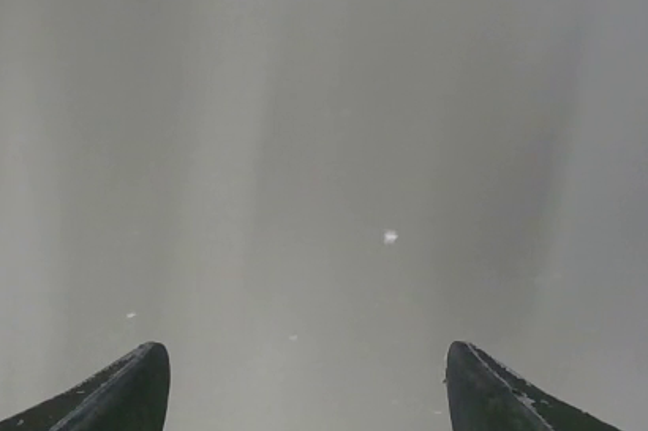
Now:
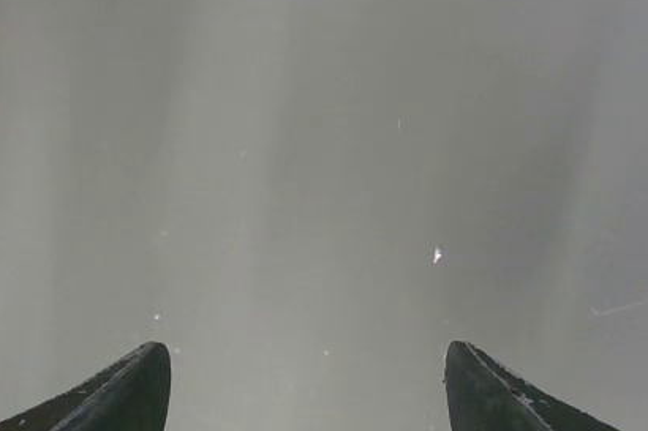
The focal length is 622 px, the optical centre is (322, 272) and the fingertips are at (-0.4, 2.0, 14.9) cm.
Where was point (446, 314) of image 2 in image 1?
[438, 310]
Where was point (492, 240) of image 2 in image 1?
[474, 234]
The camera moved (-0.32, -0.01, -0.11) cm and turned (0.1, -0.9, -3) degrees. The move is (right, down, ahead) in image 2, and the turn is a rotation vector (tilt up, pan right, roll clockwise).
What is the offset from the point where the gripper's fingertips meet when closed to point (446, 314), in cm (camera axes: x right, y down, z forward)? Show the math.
Same point in image 1: (438, 310)
Lens distortion: small
With the camera's turn undone = (438, 310) rotated by (-0.1, 0.9, 3) degrees = (446, 318)
Disparity in y = 318 - 314 = 4 px, too small to triangulate
Estimated depth ~ 26.3 cm
Right of the camera = (x - centre x) * depth / focal length = (446 - 322) * 26.3 / 622 = 5.2 cm
Down from the camera = (y - centre y) * depth / focal length = (314 - 272) * 26.3 / 622 = 1.8 cm
Offset = (right, down, depth) - fingertips = (5.2, 1.8, 26.3) - (-0.4, 2.0, 14.9) = (5.6, -0.2, 11.4) cm
If I closed now, would that point be between the fingertips? no
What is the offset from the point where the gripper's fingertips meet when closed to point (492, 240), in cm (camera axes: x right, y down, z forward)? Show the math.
Same point in image 1: (474, 234)
Lens distortion: small
With the camera's turn undone = (474, 234) rotated by (-0.1, 0.9, 3) degrees = (486, 243)
Disparity in x = 486 - 492 = -6 px, too small to triangulate
Estimated depth ~ 25.2 cm
Right of the camera = (x - centre x) * depth / focal length = (492 - 322) * 25.2 / 622 = 6.9 cm
Down from the camera = (y - centre y) * depth / focal length = (240 - 272) * 25.2 / 622 = -1.3 cm
Offset = (right, down, depth) - fingertips = (6.9, -1.3, 25.2) - (-0.4, 2.0, 14.9) = (7.3, -3.3, 10.3) cm
If I closed now, would that point be between the fingertips? no
